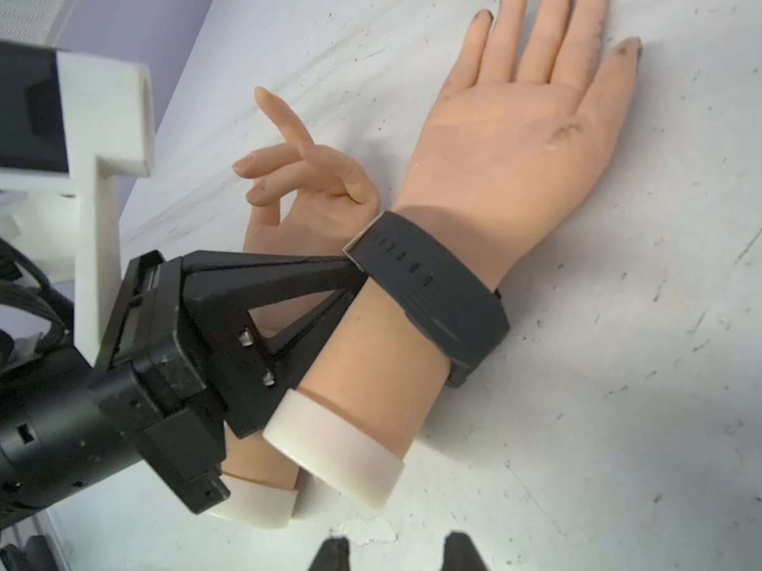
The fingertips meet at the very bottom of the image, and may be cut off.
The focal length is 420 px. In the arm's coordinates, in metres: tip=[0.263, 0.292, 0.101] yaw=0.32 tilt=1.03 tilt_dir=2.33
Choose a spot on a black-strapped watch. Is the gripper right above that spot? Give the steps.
Black-strapped watch: pixel (450, 306)
Spot straight below the gripper: (523, 547)
Error right in the image ≈ 0.003 m
Error up in the image ≈ 0.070 m
Image right, in the arm's axes = (cos(yaw), sin(yaw)) = (cos(0.32), sin(0.32)) = (0.949, 0.315)
Image up, in the arm's axes = (-sin(yaw), cos(yaw)) = (-0.315, 0.949)
Move = error right · image right + error up · image up = 0.003 · (0.949, 0.315) + 0.070 · (-0.315, 0.949) = (-0.019, 0.067) m
Target = tip + move = (0.263, 0.292) + (-0.019, 0.067) = (0.244, 0.359) m
Distance to move = √((-0.019)² + 0.067²) = 0.070 m
Lined up (within 0.02 m)? 0.070 ≥ 0.02, so no
